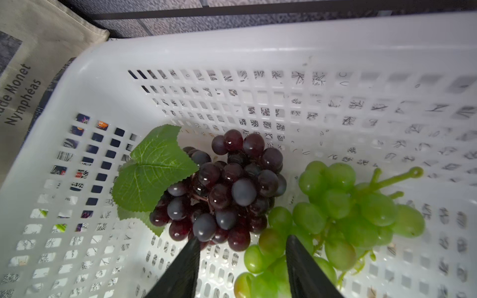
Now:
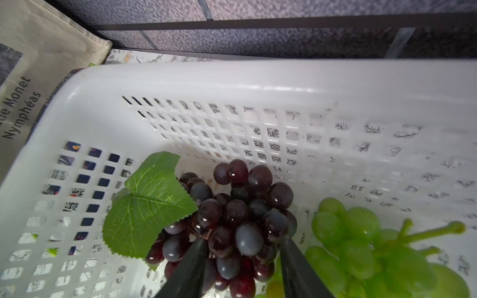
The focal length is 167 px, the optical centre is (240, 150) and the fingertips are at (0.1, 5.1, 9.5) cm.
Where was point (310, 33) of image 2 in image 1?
[300, 18]
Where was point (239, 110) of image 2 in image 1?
[233, 75]
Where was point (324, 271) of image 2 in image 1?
[308, 216]
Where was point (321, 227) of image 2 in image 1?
[306, 181]
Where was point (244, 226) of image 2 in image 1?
[239, 180]
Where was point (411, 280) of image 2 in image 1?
[378, 215]
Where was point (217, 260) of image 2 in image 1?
[216, 214]
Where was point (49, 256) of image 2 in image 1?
[58, 231]
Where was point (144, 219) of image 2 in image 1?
[150, 182]
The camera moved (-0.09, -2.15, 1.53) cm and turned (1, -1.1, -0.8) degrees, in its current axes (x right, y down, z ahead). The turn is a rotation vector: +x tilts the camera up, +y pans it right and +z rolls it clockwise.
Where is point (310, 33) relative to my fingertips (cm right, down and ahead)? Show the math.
Match in image 1: (300, 18)
Lens distortion: small, but non-square pixels can throw off triangulation
Depth: about 18.1 cm
Right of the camera: about 7.6 cm
Down from the camera: about -11.8 cm
Offset = (right, down, depth) - fingertips = (7.6, -11.8, 18.1) - (0.1, 5.1, 9.5) = (7.5, -16.9, 8.6) cm
Between the fingers? no
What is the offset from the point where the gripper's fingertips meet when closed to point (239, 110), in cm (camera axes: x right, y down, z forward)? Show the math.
Match in image 1: (233, 75)
Lens distortion: small, but non-square pixels can throw off triangulation
Depth: about 8.6 cm
Right of the camera: about -0.1 cm
Down from the camera: about -1.9 cm
Offset = (right, down, depth) - fingertips = (-0.1, -1.9, 8.6) - (0.1, 5.1, 9.5) = (-0.2, -7.0, -0.9) cm
Between the fingers? no
